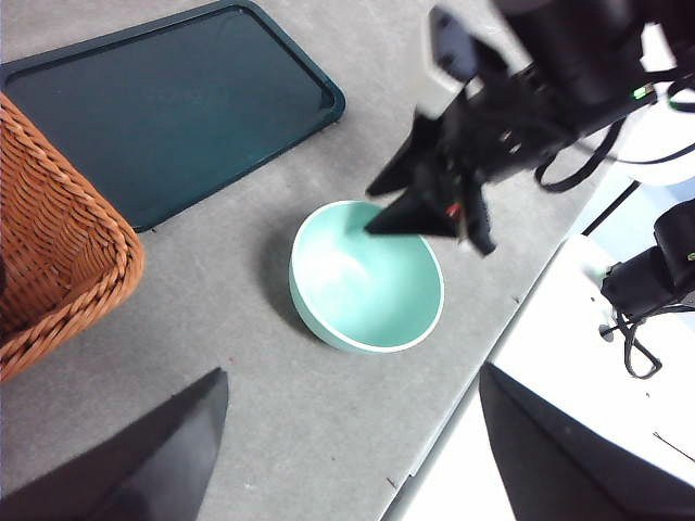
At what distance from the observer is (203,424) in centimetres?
10.5

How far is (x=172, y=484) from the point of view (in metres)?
0.092

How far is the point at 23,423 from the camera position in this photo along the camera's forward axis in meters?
0.276

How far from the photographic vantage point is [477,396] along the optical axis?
0.407m

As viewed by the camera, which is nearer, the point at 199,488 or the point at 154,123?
the point at 199,488

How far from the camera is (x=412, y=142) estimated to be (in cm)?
36.0

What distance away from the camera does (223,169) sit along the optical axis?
1.325 ft

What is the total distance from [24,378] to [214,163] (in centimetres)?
20.3

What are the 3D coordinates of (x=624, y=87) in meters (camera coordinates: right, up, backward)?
(0.142, 0.092, -0.261)

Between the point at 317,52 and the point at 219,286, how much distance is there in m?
0.296

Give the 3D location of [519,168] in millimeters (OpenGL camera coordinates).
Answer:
(107, 60, -323)

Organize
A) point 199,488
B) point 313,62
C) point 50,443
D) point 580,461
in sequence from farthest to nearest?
point 313,62, point 50,443, point 199,488, point 580,461

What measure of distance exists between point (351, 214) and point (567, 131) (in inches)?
6.53

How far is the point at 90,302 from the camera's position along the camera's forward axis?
0.847 ft

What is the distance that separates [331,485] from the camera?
0.330 metres

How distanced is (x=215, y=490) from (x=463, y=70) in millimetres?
288

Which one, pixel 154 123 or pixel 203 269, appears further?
pixel 154 123

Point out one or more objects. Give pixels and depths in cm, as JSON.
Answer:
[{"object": "tray", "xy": [164, 103], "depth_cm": 41.0}, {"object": "basket", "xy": [54, 250], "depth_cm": 30.7}]
